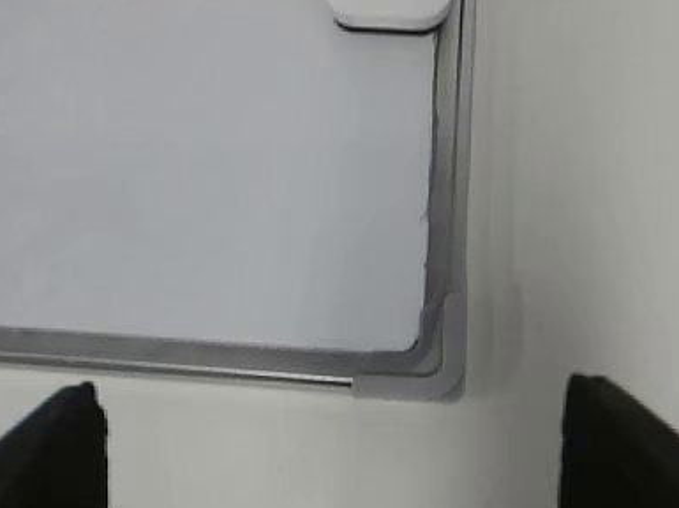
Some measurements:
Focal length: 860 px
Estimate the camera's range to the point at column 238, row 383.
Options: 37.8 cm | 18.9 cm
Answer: 37.8 cm
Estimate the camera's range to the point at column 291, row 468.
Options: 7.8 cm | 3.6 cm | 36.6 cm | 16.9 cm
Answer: 36.6 cm
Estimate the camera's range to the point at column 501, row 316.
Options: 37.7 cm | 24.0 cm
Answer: 37.7 cm
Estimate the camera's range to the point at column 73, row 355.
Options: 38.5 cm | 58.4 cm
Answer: 38.5 cm
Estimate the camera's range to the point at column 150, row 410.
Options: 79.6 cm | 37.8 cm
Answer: 37.8 cm
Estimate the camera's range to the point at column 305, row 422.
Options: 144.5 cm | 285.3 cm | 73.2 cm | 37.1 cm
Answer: 37.1 cm
